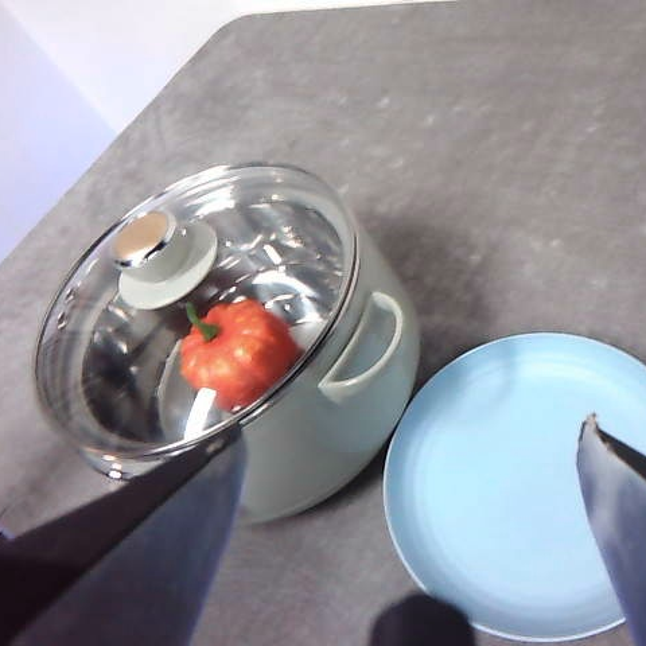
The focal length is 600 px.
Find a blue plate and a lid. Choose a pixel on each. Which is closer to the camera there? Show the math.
Blue plate: at (485, 508), depth ≈ 39.9 cm
Lid: at (233, 234), depth ≈ 47.8 cm
Compare the depths: 39.9 < 47.8
Closer: blue plate
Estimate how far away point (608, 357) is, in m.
0.409
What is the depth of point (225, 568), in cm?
44.2
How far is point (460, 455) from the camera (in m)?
0.425
